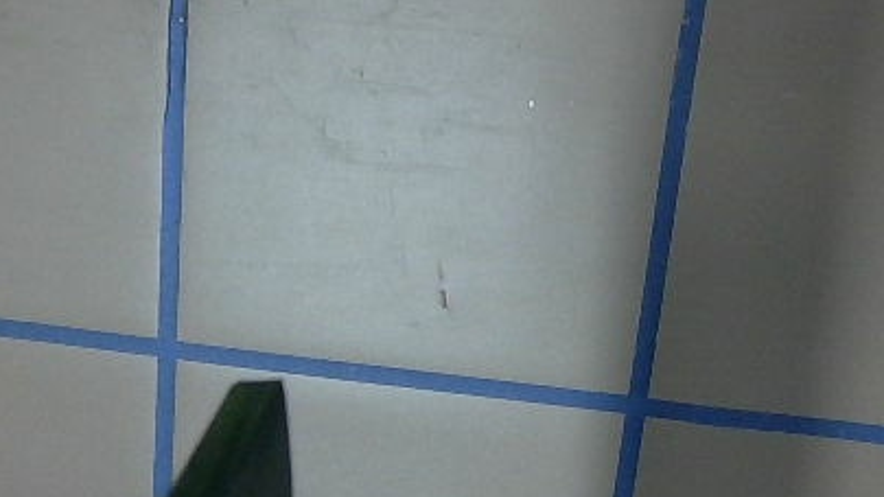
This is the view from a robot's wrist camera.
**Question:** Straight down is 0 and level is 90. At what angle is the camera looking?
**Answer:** 20 degrees

